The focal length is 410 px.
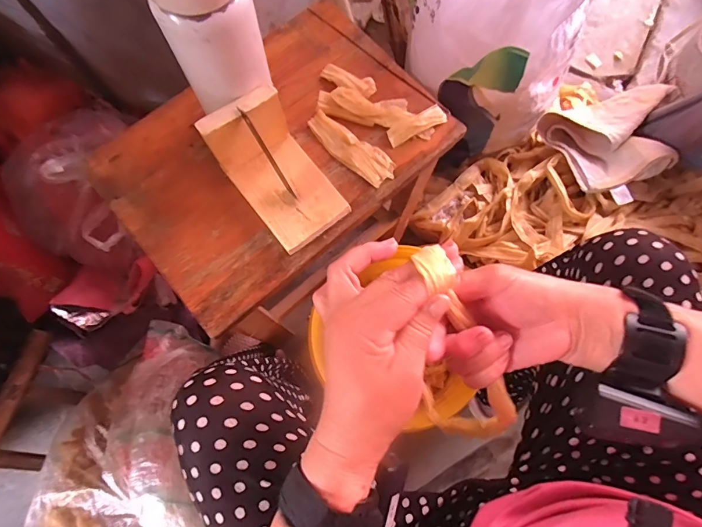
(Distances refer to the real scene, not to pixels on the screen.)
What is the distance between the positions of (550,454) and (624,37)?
1.051 m

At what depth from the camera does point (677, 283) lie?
362 millimetres

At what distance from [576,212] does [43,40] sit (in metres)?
0.855

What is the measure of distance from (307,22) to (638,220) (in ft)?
1.968

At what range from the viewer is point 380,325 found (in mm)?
241

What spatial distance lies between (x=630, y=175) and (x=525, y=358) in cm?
55.8

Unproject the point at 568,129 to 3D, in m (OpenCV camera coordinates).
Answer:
(0.394, -0.243, 0.740)

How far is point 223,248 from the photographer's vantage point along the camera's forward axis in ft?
1.337

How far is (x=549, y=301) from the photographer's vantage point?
28.1cm

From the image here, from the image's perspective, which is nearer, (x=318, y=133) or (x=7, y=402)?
(x=318, y=133)

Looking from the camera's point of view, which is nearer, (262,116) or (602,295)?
(602,295)

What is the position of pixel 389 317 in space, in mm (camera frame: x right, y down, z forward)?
(23, 32, 242)

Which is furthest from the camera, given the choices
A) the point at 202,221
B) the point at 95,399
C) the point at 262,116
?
the point at 95,399

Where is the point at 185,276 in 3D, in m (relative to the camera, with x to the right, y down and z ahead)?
(-0.158, 0.012, 0.392)

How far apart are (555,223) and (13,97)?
2.950 feet

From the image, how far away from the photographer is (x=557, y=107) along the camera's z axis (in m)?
0.859

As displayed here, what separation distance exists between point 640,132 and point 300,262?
70.8 centimetres

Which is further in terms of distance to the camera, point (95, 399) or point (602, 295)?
point (95, 399)

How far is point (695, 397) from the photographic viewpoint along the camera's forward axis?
27.2 centimetres

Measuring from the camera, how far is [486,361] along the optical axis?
292 millimetres

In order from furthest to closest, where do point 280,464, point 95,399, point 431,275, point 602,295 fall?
point 95,399
point 280,464
point 602,295
point 431,275

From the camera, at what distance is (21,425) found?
742 millimetres

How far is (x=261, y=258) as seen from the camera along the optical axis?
0.400 m
